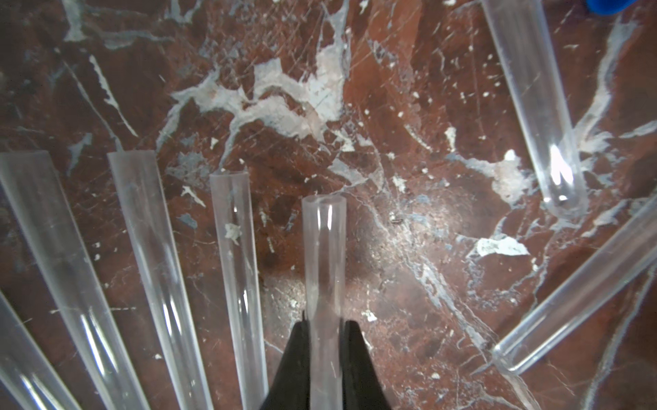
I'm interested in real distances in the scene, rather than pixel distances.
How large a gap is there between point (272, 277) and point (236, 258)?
0.020 m

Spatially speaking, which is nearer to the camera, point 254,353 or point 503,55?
point 503,55

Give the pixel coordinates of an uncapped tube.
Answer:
(324, 248)

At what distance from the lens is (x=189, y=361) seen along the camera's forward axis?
125mm

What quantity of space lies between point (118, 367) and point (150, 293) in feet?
0.160

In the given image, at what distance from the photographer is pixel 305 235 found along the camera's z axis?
0.111 metres

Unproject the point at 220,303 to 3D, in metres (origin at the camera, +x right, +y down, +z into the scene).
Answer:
(-0.055, 0.048, 0.118)

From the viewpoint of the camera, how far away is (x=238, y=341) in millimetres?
123

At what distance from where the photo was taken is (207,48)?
0.093 metres

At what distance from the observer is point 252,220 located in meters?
0.108

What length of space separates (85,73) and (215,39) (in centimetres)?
5.5

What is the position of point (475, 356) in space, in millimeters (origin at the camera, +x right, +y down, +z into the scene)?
(84, 81, 130)

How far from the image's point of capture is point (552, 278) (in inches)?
4.73

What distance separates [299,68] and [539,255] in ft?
0.471

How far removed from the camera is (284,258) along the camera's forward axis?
4.48 inches

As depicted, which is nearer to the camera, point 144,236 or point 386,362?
point 144,236

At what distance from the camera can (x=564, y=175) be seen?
10.7 centimetres
